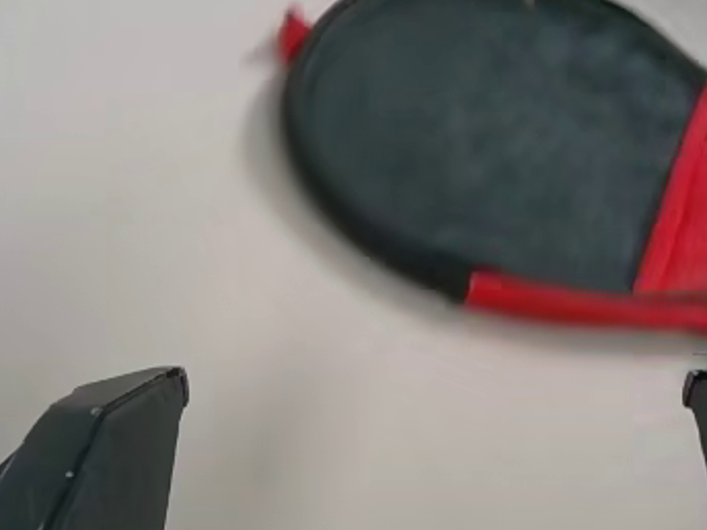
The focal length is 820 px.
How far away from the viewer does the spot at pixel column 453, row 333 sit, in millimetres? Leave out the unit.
252
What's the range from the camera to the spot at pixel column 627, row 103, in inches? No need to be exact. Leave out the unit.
12
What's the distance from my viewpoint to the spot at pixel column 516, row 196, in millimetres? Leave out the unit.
276
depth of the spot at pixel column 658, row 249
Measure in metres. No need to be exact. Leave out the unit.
0.26
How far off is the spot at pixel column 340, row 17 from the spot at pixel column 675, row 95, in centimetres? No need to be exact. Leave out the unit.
13
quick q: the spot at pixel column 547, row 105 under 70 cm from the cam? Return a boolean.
true
